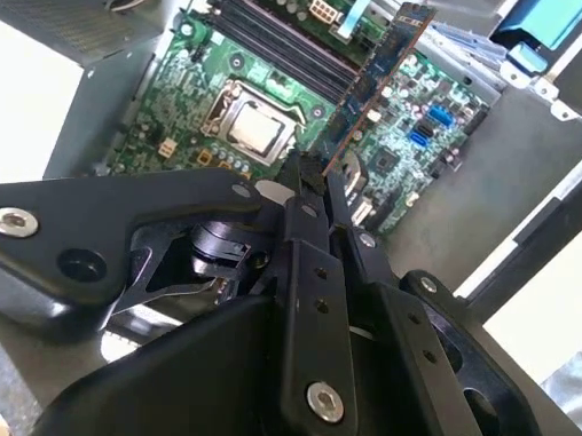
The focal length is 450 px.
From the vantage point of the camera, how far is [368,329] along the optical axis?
95mm

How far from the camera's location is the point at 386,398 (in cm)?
7.8

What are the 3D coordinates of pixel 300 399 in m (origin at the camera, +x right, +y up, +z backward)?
(0.001, -0.025, -0.063)

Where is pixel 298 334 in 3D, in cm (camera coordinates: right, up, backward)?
(0.1, -1.9, -7.4)

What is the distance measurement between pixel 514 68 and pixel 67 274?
21.6 cm

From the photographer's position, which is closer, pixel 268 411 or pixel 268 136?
pixel 268 411

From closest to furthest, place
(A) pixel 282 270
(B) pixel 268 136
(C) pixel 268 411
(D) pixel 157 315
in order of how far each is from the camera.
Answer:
(C) pixel 268 411
(A) pixel 282 270
(D) pixel 157 315
(B) pixel 268 136

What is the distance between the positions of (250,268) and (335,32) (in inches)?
10.49

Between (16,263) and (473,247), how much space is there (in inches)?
11.63

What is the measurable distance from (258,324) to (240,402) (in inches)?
0.70

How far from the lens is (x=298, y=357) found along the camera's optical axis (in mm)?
69

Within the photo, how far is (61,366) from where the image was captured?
65 mm

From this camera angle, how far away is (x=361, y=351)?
0.287ft

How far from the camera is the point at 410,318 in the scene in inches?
3.63

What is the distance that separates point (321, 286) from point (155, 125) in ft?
1.044

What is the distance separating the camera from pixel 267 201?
0.396 ft

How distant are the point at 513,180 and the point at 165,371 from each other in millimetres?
296

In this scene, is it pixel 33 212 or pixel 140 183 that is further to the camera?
pixel 140 183

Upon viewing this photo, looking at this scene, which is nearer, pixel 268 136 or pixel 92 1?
pixel 92 1

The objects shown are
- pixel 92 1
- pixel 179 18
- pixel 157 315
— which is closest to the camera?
pixel 157 315

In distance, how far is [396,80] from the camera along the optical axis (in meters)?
0.353

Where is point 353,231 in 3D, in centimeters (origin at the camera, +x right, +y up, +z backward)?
(1.8, -0.4, -12.9)

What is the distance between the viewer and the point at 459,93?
353 millimetres
